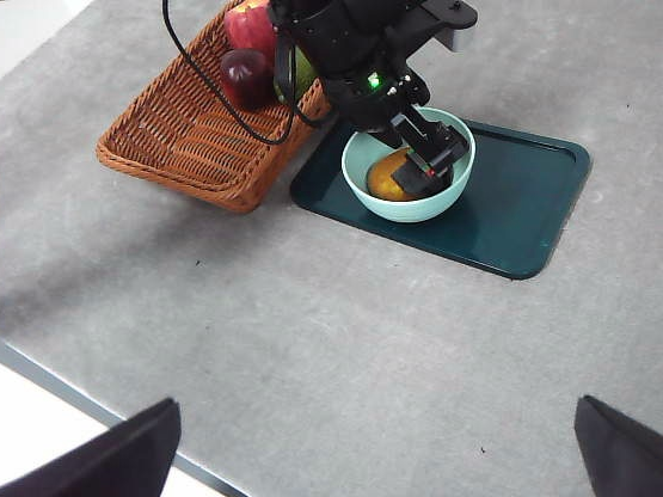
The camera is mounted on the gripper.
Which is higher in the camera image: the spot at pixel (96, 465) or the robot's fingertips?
In the camera image, the robot's fingertips appear higher than the spot at pixel (96, 465).
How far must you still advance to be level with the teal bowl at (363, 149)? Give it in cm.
About 41.4 cm, forward only.
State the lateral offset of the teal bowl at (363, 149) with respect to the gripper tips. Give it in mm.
It's 13 mm left.
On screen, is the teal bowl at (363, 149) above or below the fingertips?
In the image, the teal bowl at (363, 149) is above the fingertips.
